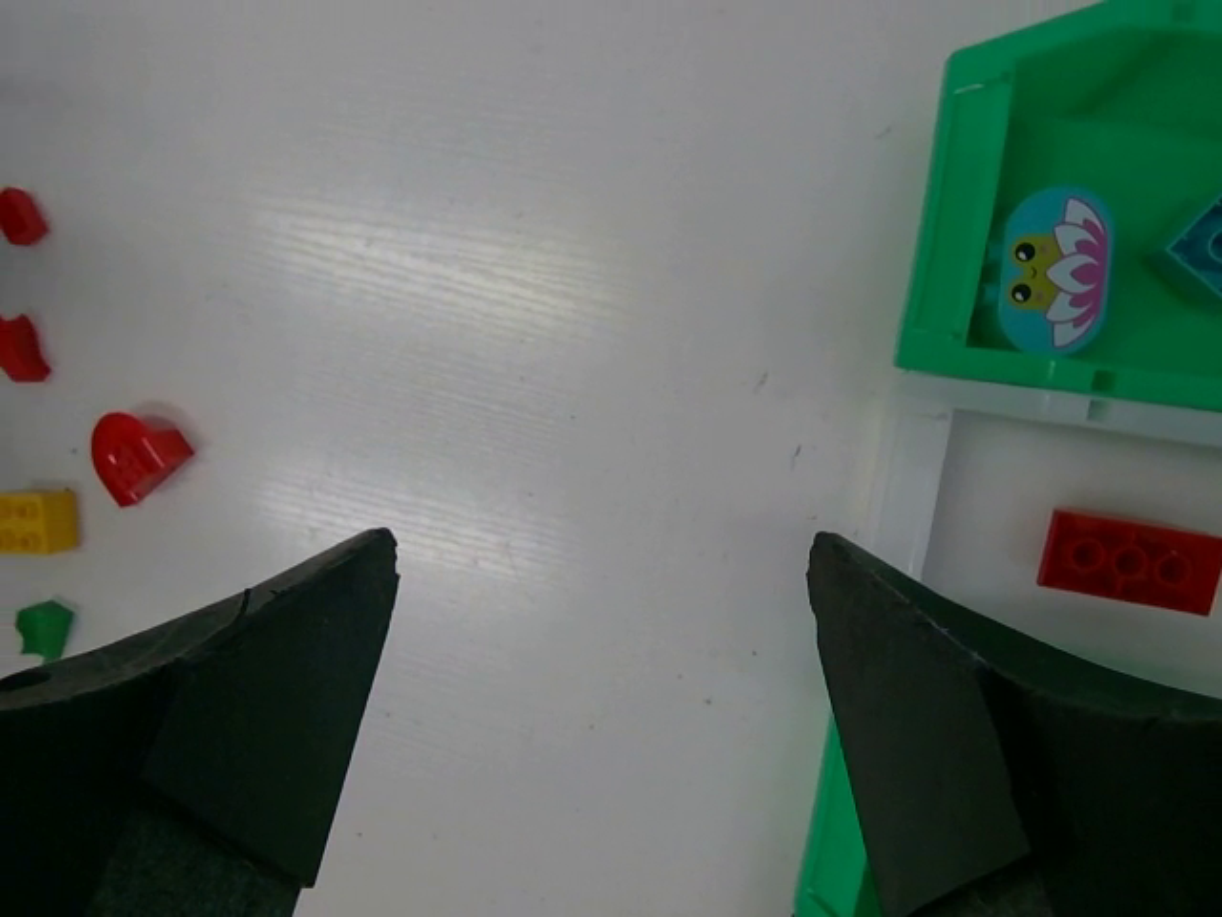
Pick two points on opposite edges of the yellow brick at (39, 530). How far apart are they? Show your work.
True size ≈ 3.2 cm
Opposite edges: (39, 491), (39, 553)
Size in the image = 553 - 491 = 62 px
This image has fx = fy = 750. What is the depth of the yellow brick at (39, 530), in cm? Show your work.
Depth = focal length × true size / size in the image = 750 × 3.2 / 62 = 38.7 cm
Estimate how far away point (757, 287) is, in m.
0.329
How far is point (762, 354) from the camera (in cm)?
33.2
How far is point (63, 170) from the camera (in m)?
0.376
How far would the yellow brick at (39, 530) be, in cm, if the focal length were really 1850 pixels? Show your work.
Depth = focal length × true size / size in the image = 1850 × 3.2 / 62 = 95.5 cm
